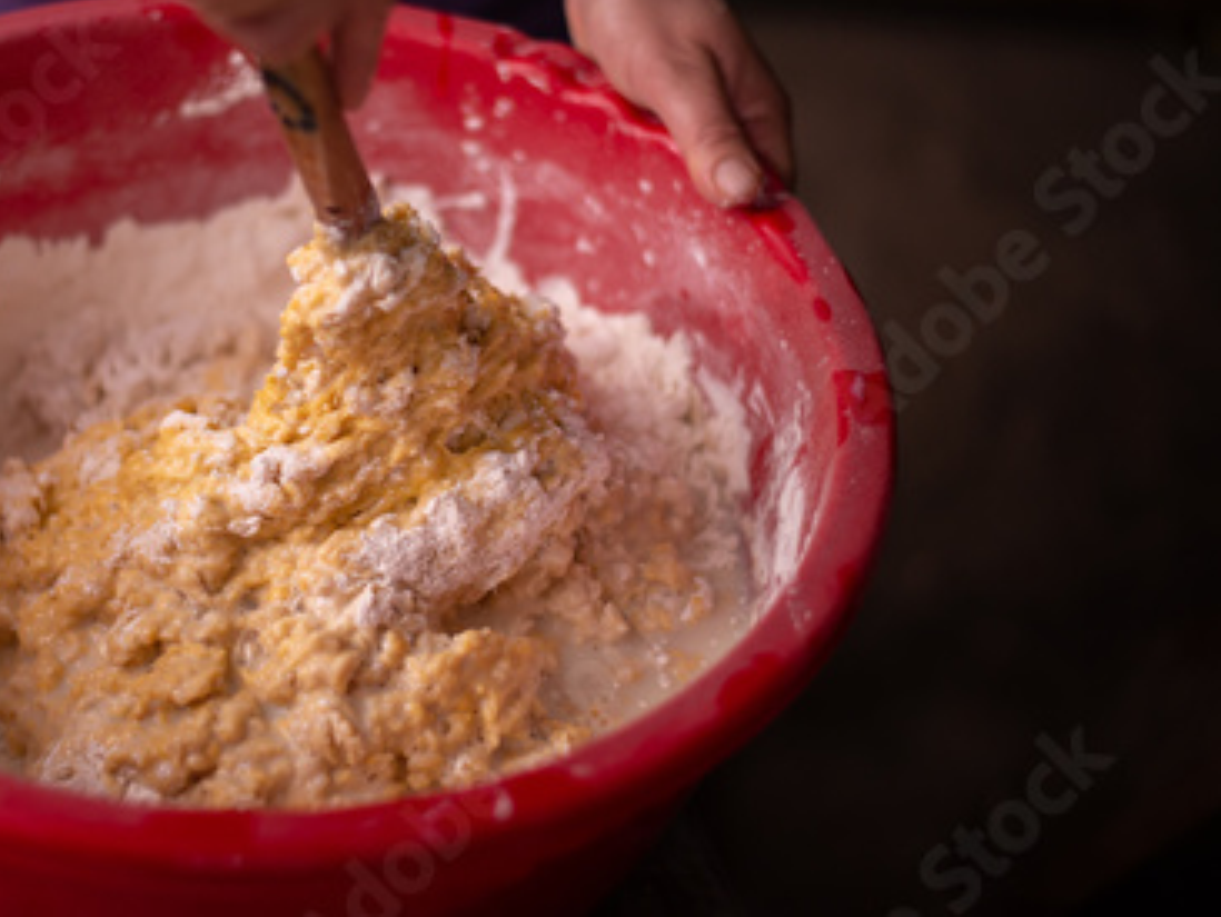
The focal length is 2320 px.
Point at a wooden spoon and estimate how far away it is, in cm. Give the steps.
Position in the image: (321, 145)
Edges: (291, 61), (358, 235)
Span in pixels = √((358 − 291)² + (235 − 61)²) = 186 px
Real span ≈ 6.2 cm
Depth = focal length × real span / span in pixels = 2320 × 6.2 / 186 = 77.3 cm
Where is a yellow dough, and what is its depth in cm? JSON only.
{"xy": [318, 555], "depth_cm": 82.2}
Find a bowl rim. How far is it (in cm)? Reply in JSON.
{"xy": [35, 815], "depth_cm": 66.4}
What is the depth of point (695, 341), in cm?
92.8
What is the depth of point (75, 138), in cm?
96.0
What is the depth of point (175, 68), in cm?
95.9
